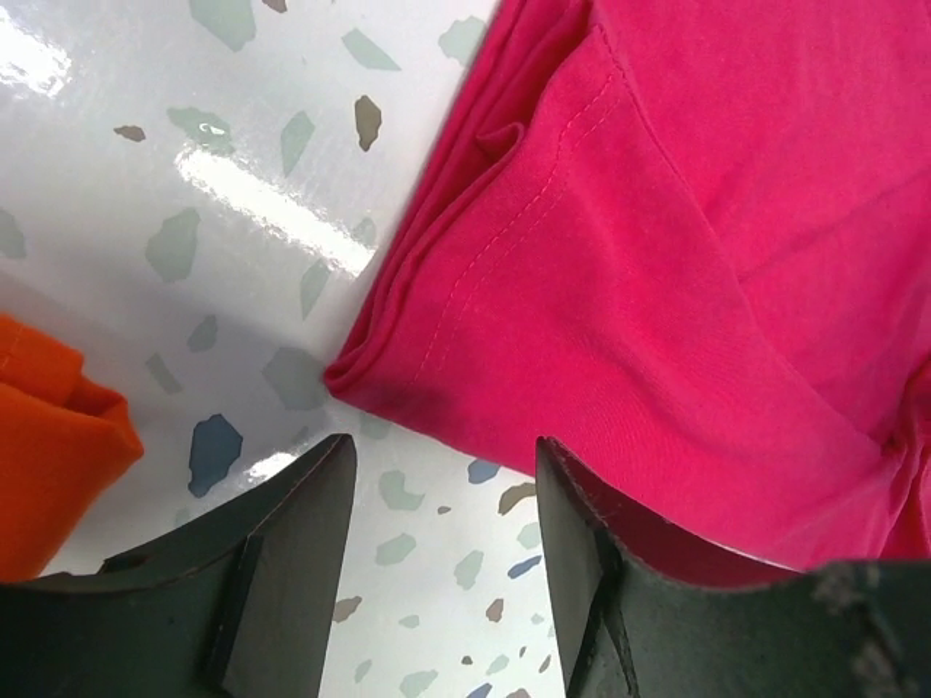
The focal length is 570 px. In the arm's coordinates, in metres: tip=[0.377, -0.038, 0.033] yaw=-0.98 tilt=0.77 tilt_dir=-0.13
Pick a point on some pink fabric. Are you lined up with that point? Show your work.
Pink fabric: pixel (658, 265)
Where the gripper would land if lowered straight down: (407, 419)
Offset right in the picture ≈ 0.093 m
Offset up in the picture ≈ 0.040 m
Picture right, in the arm's axes = (cos(yaw), sin(yaw)) = (cos(-0.98), sin(-0.98)) = (0.557, -0.830)
Picture up, in the arm's axes = (-sin(yaw), cos(yaw)) = (0.830, 0.557)
Move = offset right * picture right + offset up * picture up = 0.093 * (0.557, -0.830) + 0.040 * (0.830, 0.557) = (0.085, -0.055) m
Target = tip + move = (0.377, -0.038) + (0.085, -0.055) = (0.462, -0.093) m
Length of the move = sqrt(0.085^2 + (-0.055)^2) = 0.101 m
Lined up (within 0.02 m)? 0.101 >= 0.02, so no
